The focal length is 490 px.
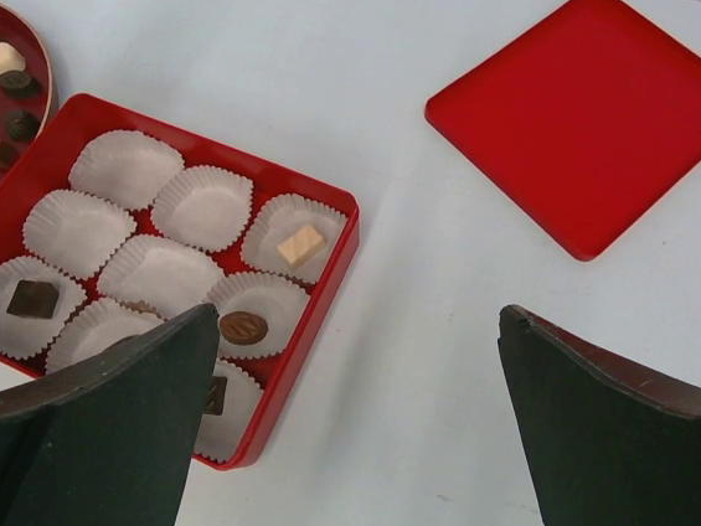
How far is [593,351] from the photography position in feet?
0.335

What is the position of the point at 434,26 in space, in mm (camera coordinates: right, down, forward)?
(85, -239, 484)

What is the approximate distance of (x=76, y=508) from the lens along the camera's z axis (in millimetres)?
78

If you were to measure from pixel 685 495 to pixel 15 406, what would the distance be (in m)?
0.097

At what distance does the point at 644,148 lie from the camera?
42.3cm

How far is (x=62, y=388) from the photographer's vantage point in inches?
3.33

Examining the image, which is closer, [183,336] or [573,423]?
[573,423]

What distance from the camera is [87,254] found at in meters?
0.377

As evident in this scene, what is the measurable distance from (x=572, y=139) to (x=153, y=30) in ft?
1.388

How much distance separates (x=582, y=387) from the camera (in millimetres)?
92

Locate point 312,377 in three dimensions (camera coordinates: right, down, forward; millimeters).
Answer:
(-28, 85, 360)

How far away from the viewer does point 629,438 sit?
0.076 metres

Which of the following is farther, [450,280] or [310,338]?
[450,280]

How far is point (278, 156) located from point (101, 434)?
1.207 ft

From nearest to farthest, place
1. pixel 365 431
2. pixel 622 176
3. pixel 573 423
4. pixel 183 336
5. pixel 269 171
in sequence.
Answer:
pixel 573 423
pixel 183 336
pixel 365 431
pixel 269 171
pixel 622 176

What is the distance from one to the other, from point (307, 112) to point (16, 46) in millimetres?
292

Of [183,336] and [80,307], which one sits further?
[80,307]

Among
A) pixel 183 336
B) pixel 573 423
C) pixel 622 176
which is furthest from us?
pixel 622 176

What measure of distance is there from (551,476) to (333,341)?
26.8cm

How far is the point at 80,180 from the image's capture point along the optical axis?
0.408 metres

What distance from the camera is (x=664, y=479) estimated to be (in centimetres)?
6.7

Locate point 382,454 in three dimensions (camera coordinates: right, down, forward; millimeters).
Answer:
(23, 134, 339)

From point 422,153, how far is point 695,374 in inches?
10.83
